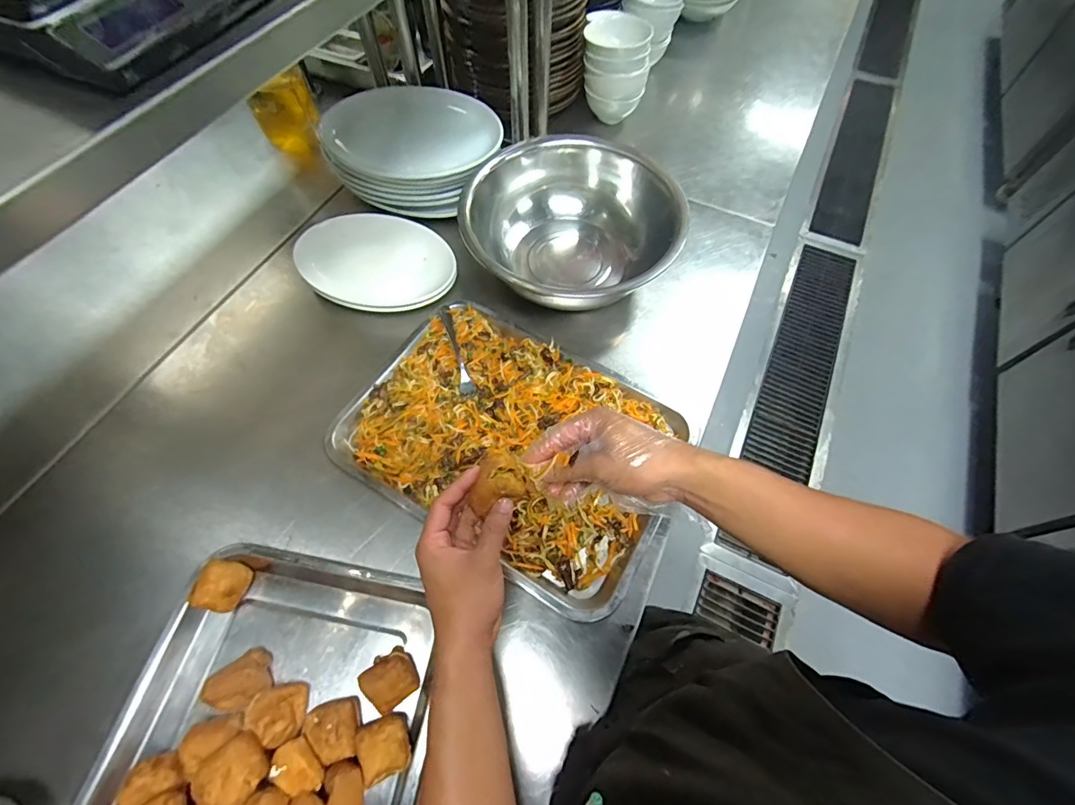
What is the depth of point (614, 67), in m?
0.843
